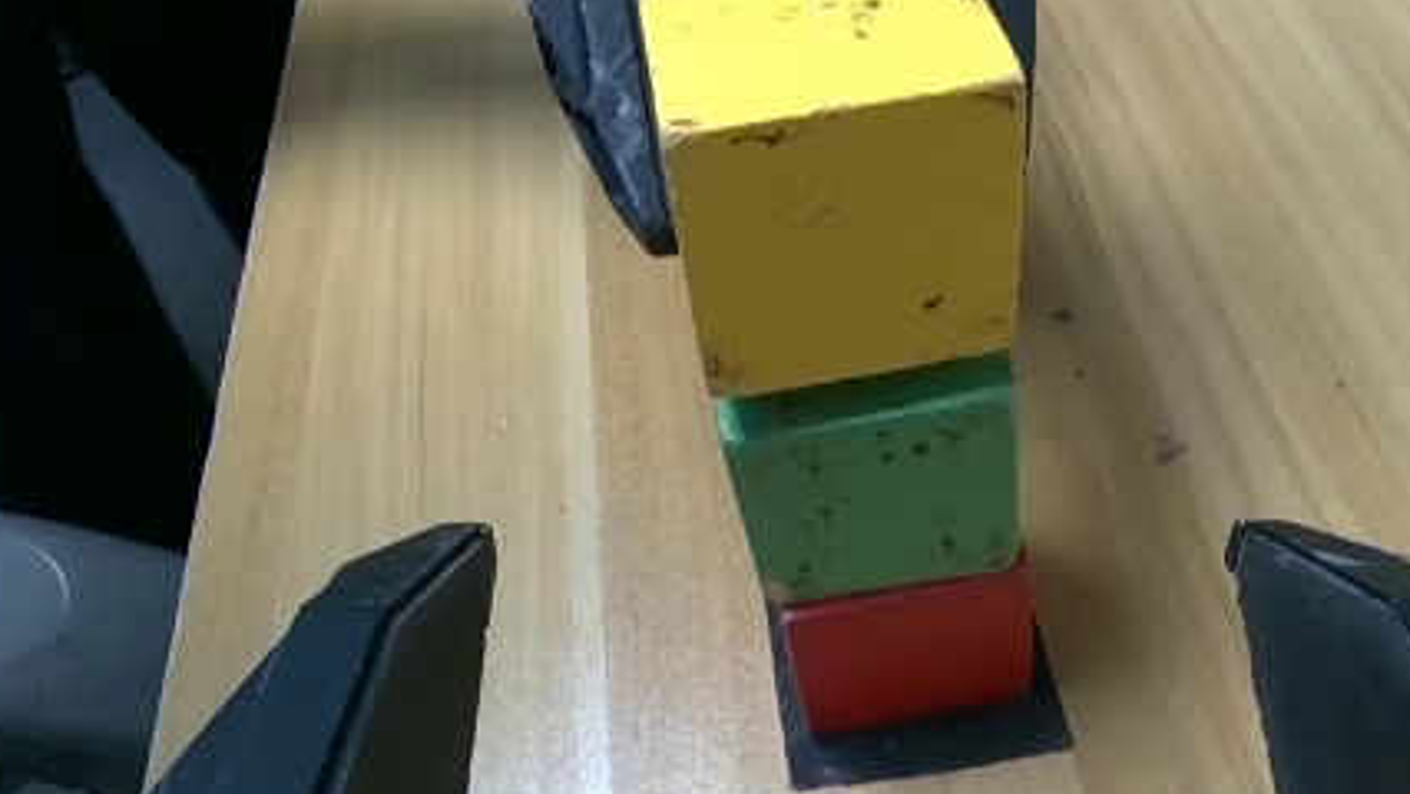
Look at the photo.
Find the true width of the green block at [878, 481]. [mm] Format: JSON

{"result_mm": 39}

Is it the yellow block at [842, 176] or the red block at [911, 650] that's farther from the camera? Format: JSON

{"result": "red block"}

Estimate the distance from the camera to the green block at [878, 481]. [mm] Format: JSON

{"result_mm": 180}

